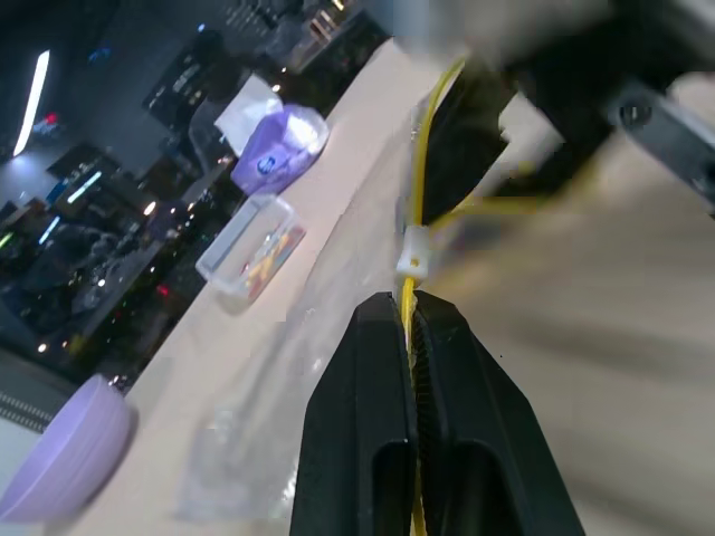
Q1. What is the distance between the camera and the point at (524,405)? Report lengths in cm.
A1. 6.6

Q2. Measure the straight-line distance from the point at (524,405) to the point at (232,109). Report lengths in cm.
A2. 58.9

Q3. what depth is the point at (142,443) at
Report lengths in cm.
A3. 36.8

